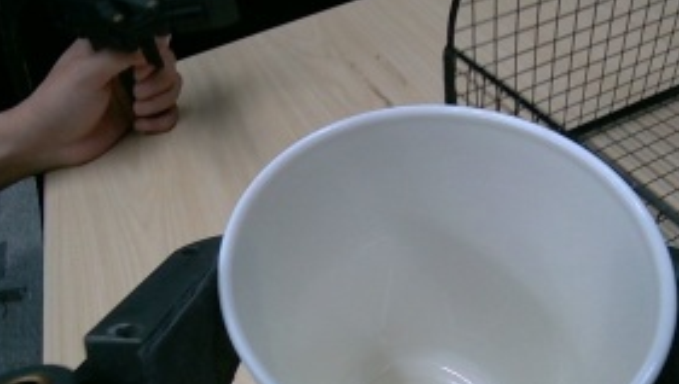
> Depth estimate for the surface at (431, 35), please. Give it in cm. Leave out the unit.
48.0
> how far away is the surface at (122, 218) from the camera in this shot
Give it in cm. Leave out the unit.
37.2
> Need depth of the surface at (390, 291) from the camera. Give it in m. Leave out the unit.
0.119
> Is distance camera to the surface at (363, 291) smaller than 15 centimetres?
yes
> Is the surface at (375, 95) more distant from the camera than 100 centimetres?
no
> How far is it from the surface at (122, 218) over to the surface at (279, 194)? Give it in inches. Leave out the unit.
12.4
